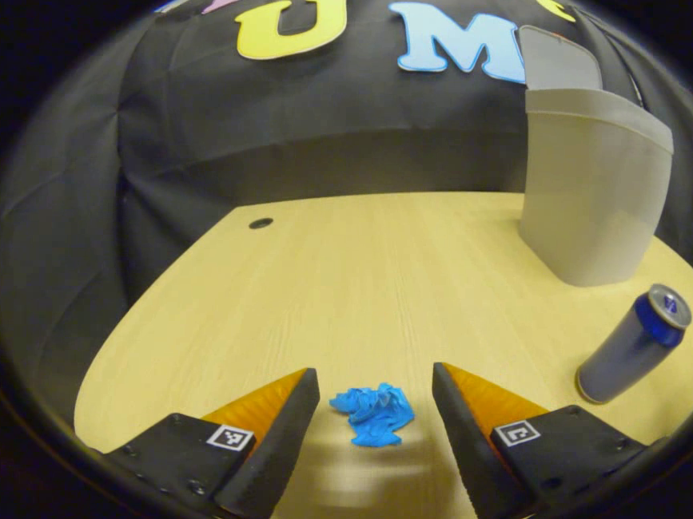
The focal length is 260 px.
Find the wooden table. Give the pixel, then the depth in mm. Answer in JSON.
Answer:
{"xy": [356, 286], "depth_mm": 353}

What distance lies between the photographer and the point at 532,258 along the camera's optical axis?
1.156 feet

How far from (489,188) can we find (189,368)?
848mm

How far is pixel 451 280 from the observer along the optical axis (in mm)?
340

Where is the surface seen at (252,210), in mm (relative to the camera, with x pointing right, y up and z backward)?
(-266, 157, -677)

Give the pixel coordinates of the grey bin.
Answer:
[591, 199]

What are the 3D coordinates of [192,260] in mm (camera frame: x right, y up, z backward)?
(-335, -2, -481)

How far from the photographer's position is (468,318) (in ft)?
0.885

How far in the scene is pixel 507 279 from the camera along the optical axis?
31.9 cm

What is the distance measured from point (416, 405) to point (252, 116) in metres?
0.767

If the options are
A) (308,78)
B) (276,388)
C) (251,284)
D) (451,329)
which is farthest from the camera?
(308,78)

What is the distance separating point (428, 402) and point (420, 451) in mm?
54

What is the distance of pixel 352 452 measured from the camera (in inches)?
5.83

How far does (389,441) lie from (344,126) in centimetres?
70.7

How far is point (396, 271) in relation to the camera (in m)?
0.376

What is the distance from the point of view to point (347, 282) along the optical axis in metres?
0.365

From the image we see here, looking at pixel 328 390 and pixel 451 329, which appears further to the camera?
pixel 451 329

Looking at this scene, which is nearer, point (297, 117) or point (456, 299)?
point (456, 299)

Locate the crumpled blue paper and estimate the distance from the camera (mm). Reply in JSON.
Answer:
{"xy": [372, 416], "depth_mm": 163}

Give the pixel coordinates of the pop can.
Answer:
(631, 345)

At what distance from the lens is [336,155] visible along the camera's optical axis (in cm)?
63.2
